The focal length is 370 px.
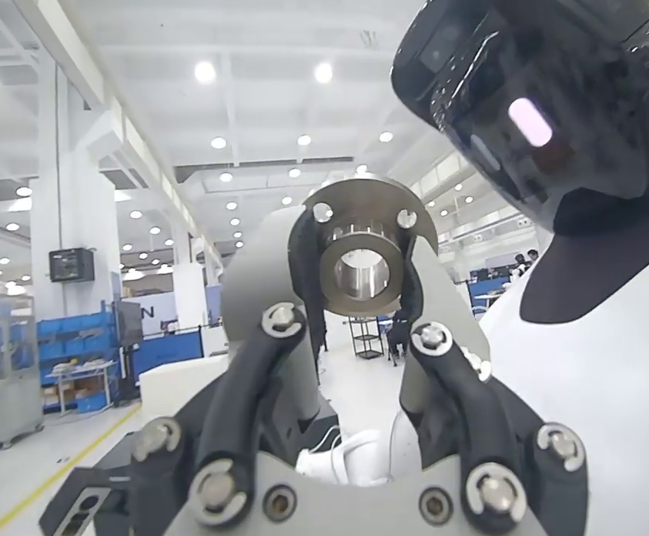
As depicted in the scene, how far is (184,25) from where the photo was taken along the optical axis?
4.94m

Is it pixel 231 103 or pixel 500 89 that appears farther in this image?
pixel 231 103

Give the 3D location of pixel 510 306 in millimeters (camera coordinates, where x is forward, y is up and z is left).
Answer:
(310, -34, -162)

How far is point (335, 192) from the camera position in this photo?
12.9 centimetres

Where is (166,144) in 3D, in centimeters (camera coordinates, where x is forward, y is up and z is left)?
(739.6, 244.9, 312.9)

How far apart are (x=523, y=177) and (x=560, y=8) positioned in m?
0.12

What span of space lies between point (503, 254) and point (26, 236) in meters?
9.43

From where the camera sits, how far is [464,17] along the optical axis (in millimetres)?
227

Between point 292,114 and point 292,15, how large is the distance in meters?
2.07

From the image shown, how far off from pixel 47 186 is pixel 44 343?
7.817 ft

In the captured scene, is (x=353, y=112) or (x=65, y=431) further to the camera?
(x=353, y=112)

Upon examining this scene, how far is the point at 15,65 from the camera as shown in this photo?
16.390 ft

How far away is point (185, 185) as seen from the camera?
8.32 m

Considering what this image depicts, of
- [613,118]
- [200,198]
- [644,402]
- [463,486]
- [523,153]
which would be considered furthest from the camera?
[200,198]

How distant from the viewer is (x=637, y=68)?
0.20 meters

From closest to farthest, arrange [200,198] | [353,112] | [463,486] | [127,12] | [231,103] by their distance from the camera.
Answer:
1. [463,486]
2. [127,12]
3. [231,103]
4. [353,112]
5. [200,198]

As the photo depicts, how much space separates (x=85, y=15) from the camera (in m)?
4.68

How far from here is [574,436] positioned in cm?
7.0

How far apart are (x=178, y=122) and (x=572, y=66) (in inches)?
299.39

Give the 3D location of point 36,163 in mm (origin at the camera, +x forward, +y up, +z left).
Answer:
(6083, 1686, 4673)

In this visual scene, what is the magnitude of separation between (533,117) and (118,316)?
7.22m

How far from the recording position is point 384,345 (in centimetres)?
663.3

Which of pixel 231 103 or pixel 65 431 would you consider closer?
pixel 65 431
